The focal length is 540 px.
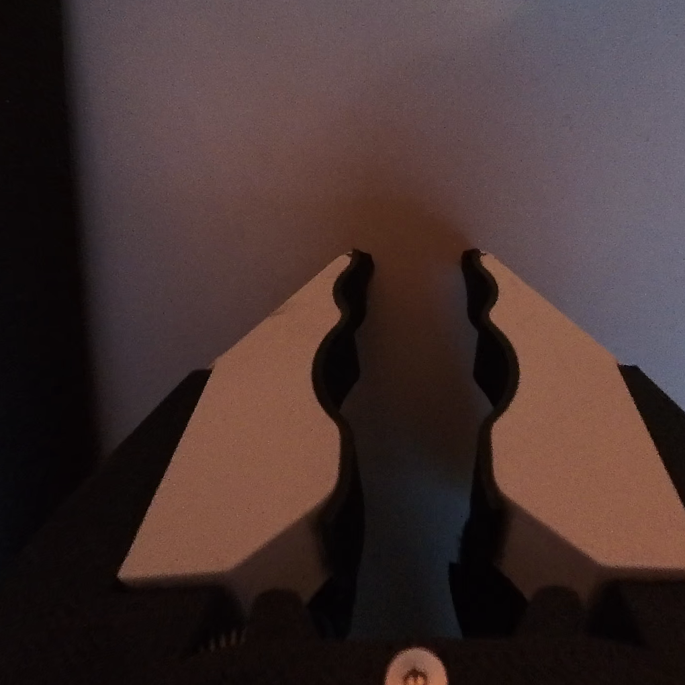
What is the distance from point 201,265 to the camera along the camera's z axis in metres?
0.162

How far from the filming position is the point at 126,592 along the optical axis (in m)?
0.069

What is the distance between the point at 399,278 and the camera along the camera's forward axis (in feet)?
0.502

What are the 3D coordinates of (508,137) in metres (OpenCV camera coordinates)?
(0.052, -0.063, 0.154)

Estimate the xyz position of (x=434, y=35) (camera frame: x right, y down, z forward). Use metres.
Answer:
(0.031, -0.098, 0.163)

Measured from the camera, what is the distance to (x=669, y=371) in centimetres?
13.7

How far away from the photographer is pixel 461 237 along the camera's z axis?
15.2cm

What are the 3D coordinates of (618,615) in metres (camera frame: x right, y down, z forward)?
(0.032, 0.031, 0.060)

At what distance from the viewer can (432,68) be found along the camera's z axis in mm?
161

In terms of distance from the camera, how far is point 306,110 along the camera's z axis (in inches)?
6.50

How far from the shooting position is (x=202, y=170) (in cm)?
16.7

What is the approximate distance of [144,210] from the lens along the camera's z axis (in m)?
0.167
